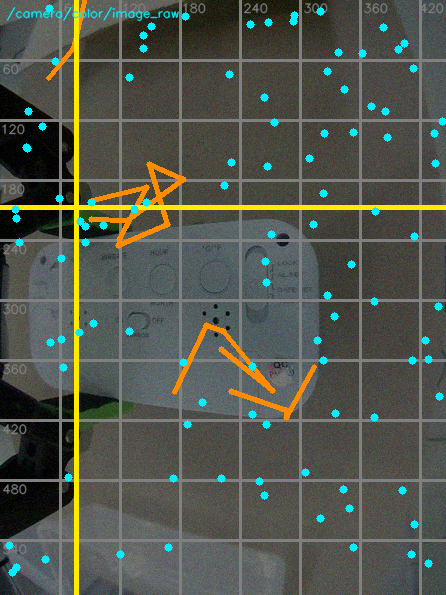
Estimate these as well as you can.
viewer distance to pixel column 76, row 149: 394 mm.
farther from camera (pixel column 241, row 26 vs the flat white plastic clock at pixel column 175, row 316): Pixel column 241, row 26.
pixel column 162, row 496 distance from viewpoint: 372 mm.
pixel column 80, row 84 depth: 392 mm.
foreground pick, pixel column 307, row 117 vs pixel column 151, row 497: Pixel column 307, row 117.
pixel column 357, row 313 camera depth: 285 mm.
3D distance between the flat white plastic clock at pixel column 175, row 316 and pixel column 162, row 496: 360 mm.
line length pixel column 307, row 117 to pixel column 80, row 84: 330 mm.
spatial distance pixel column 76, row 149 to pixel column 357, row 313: 393 mm.
